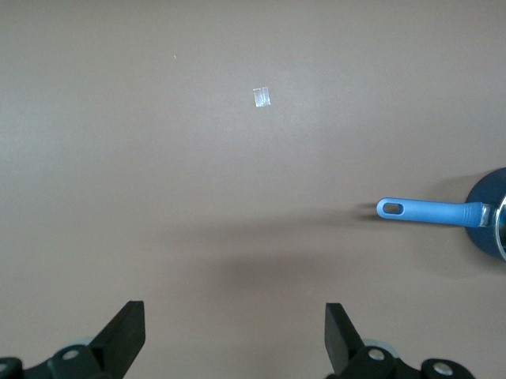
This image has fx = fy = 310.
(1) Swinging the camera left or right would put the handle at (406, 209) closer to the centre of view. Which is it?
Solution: right
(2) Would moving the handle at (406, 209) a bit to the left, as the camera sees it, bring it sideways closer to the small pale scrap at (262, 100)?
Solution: yes
